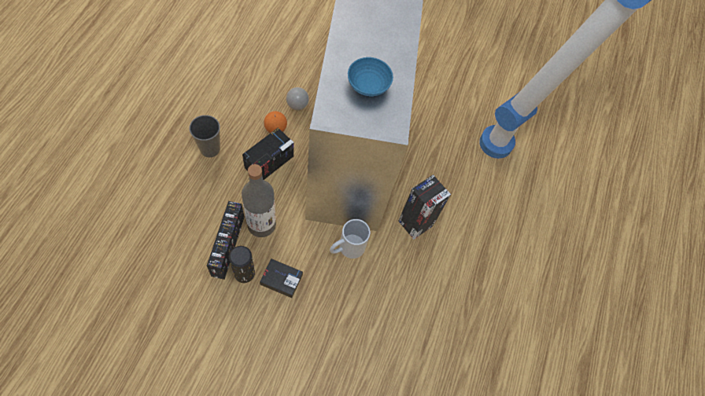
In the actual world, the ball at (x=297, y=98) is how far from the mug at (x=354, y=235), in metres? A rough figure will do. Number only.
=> 0.4
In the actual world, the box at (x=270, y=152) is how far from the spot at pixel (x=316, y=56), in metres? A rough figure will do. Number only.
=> 0.4
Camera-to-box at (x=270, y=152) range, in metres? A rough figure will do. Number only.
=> 1.5
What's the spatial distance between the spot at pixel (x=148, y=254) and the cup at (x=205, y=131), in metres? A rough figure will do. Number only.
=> 0.4
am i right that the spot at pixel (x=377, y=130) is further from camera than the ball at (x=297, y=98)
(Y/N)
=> N.
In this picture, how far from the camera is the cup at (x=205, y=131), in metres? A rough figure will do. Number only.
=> 1.6
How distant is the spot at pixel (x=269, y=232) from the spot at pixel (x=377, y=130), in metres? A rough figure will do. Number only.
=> 0.5
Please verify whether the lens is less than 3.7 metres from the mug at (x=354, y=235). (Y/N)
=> Y.
